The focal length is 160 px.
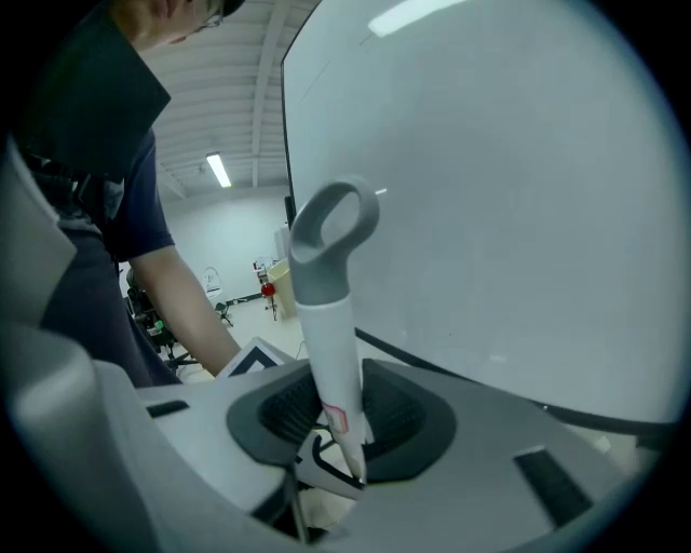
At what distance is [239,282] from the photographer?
12.062 feet

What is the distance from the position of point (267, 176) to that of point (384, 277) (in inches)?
180.52

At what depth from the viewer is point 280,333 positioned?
6.750 ft

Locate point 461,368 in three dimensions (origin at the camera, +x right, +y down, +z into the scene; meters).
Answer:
(0.133, 0.107, 0.142)

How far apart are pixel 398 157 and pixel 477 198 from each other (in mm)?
95

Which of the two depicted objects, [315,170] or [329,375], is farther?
[315,170]

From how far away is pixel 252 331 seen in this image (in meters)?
2.199

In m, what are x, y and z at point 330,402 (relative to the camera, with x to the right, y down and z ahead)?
(-0.007, 0.077, 0.081)

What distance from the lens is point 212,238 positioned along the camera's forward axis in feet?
10.795

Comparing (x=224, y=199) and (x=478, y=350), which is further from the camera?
(x=224, y=199)

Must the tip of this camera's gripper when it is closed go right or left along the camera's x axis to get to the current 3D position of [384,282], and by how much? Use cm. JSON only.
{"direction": "right", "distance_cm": 6.4}

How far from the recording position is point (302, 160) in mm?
326

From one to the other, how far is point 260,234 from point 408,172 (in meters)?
4.426

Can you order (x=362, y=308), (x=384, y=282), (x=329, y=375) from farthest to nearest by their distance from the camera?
1. (x=362, y=308)
2. (x=384, y=282)
3. (x=329, y=375)

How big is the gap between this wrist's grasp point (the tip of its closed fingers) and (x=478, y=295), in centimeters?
13.5

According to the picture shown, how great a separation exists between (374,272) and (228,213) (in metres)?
4.583

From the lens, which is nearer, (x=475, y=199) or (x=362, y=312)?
(x=475, y=199)

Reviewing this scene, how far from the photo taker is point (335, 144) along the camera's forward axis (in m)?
0.227

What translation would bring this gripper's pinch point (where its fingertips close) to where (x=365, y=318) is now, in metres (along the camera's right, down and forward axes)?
(0.045, 0.024, 0.163)

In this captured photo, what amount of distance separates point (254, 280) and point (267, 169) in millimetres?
2725

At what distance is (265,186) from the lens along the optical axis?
150.44 inches

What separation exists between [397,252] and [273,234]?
4.407m

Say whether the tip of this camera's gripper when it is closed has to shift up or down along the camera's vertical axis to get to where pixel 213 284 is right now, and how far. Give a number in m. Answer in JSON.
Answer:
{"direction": "down", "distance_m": 0.228}

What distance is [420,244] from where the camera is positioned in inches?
6.36

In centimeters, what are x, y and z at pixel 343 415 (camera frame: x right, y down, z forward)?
(0.1, 8.9, 8.2)

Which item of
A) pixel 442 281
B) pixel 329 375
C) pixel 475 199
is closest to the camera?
pixel 329 375

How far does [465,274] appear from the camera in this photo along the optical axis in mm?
129
